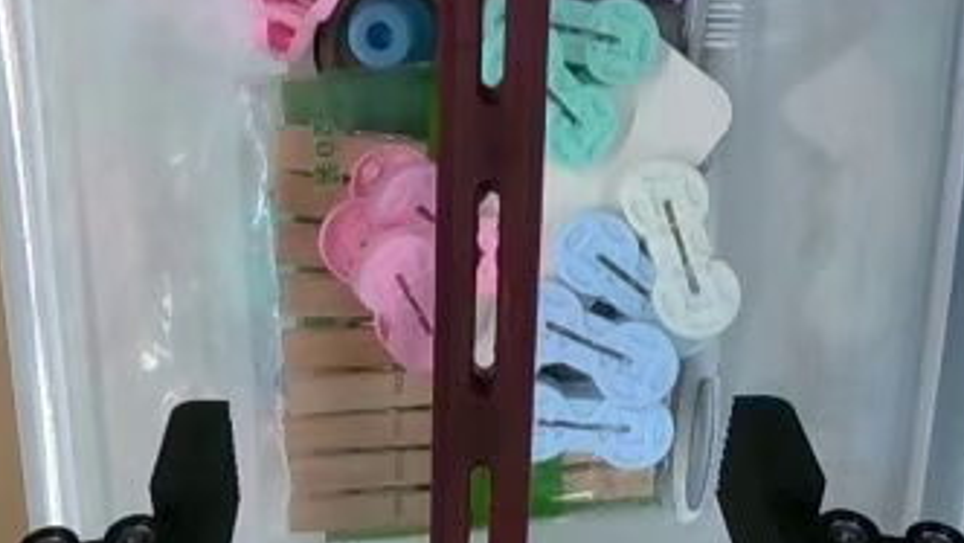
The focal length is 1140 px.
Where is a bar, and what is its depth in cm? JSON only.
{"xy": [495, 175], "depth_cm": 19.6}
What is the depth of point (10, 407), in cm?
45.1
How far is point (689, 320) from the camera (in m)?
0.33
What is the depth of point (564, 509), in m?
0.39
